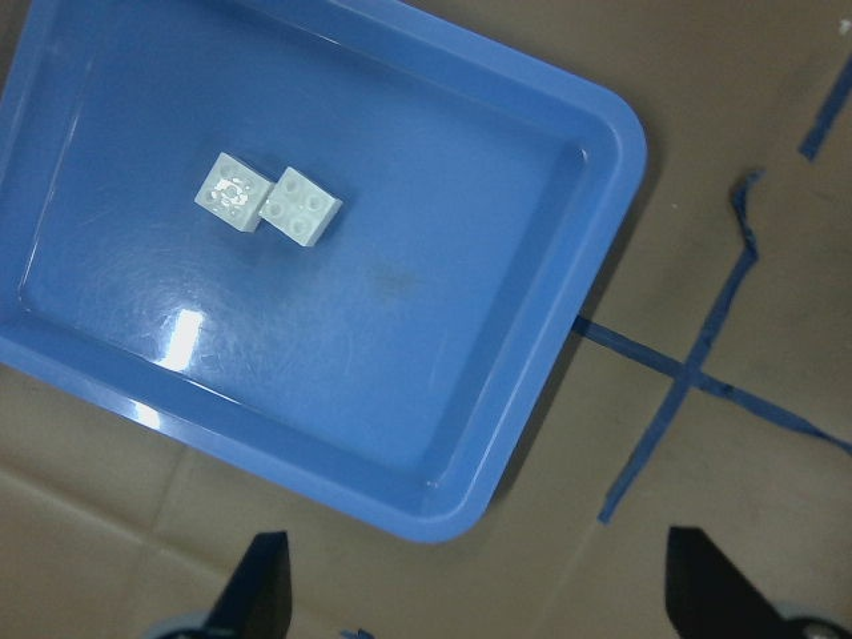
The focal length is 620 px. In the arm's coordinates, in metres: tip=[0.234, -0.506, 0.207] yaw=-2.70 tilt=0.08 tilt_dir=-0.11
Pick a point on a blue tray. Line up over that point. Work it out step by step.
Blue tray: pixel (365, 369)
Going straight down, the gripper lands at: (473, 391)
Gap right in the picture ≈ -0.063 m
Gap up in the picture ≈ 0.014 m
Picture right, in the arm's axes = (cos(yaw), sin(yaw)) = (cos(-2.70), sin(-2.70)) = (-0.904, -0.427)
Picture up, in the arm's axes = (-sin(yaw), cos(yaw)) = (0.427, -0.904)
Move = gap right × picture right + gap up × picture up = -0.063 × (-0.904, -0.427) + 0.014 × (0.427, -0.904) = (0.063, 0.014) m
Target = tip + move = (0.234, -0.506) + (0.063, 0.014) = (0.297, -0.492) m
Length of the move = √(0.063² + 0.014²) = 0.065 m
Lined up before moving (within 0.02 m)? 0.065 ≥ 0.02, so no
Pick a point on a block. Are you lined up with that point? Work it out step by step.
Block: pixel (234, 192)
Going straight down, the gripper lands at: (473, 391)
Gap right in the picture ≈ -0.129 m
Gap up in the picture ≈ 0.118 m
Picture right, in the arm's axes = (cos(yaw), sin(yaw)) = (cos(-2.70), sin(-2.70)) = (-0.904, -0.427)
Picture up, in the arm's axes = (-sin(yaw), cos(yaw)) = (0.427, -0.904)
Move = gap right × picture right + gap up × picture up = -0.129 × (-0.904, -0.427) + 0.118 × (0.427, -0.904) = (0.167, -0.052) m
Target = tip + move = (0.234, -0.506) + (0.167, -0.052) = (0.401, -0.558) m
Length of the move = √(0.167² + (-0.052)²) = 0.175 m
Lined up (within 0.02 m)? 0.175 ≥ 0.02, so no
